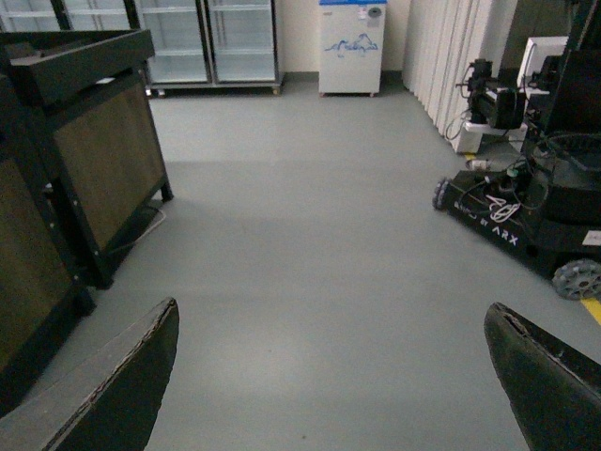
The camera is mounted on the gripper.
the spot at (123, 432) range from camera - 7.5 centimetres
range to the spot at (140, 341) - 8.0 centimetres
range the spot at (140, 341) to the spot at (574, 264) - 133.0 centimetres
